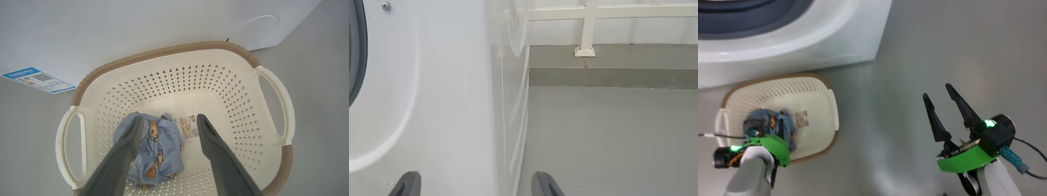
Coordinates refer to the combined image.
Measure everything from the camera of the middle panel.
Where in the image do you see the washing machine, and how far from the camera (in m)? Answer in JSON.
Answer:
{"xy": [444, 101], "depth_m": 0.268}

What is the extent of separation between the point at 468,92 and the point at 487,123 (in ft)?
0.12

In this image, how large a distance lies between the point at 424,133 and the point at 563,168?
1.502ft

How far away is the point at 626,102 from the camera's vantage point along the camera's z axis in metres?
0.96

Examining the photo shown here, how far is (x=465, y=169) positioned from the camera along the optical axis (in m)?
0.31

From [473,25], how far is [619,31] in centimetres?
106.1

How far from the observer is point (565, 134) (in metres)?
0.81

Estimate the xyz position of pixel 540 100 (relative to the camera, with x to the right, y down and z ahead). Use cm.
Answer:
(5.2, 1.1, 96.9)

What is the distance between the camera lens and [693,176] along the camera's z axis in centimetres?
66.8

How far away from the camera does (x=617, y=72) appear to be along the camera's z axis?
1.04m

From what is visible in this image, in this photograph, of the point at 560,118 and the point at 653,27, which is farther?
the point at 653,27

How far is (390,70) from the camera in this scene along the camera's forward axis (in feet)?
0.90

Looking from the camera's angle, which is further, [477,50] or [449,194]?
[449,194]

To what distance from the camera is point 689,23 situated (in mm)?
1163

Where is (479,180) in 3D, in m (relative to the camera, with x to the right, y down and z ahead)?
(-0.050, 0.095, 0.317)

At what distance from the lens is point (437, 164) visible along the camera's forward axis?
0.31m

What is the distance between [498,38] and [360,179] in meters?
0.27

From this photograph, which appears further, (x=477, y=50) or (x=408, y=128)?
(x=408, y=128)
